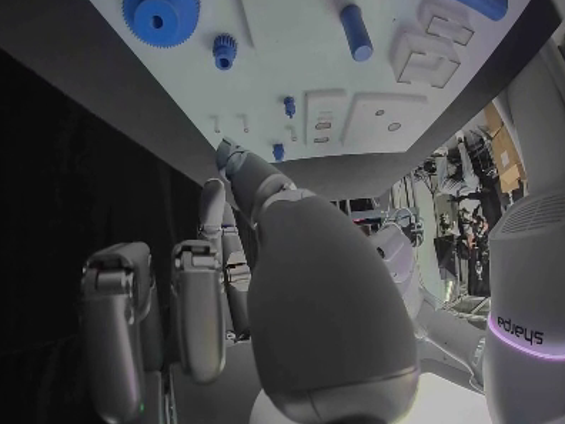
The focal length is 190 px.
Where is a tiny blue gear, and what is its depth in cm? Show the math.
Pixel: (226, 52)
Edges: (224, 34), (224, 70)
Apparent size = 70 − 34 = 36 px
Real size ≈ 2.7 cm
Distance = focal length × real size ÷ apparent size = 190 × 2.7 ÷ 36 = 14.2 cm
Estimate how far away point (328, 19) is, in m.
0.111
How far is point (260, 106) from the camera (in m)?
0.226
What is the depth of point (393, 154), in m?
0.356
